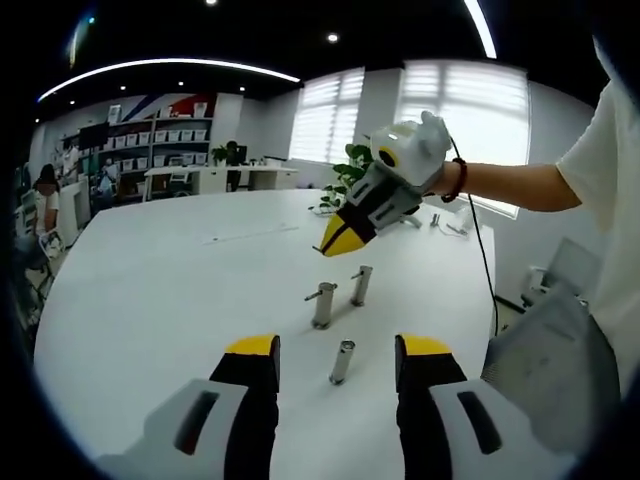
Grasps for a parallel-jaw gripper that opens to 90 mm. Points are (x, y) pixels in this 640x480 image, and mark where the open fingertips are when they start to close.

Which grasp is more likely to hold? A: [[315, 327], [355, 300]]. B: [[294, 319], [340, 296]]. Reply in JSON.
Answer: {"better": "B", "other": "slips"}

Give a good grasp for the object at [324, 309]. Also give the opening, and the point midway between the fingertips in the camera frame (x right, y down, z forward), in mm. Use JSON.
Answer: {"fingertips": [[302, 300], [347, 309]], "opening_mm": 60, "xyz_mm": [-13, 80, 267]}

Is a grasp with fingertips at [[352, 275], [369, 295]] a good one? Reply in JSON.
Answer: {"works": true}

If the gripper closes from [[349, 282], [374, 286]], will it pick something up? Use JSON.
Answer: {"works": true}

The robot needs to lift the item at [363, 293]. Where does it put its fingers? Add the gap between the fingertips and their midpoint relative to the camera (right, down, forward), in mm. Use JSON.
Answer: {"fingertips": [[348, 280], [374, 290]], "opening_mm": 44, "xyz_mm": [41, 65, 321]}

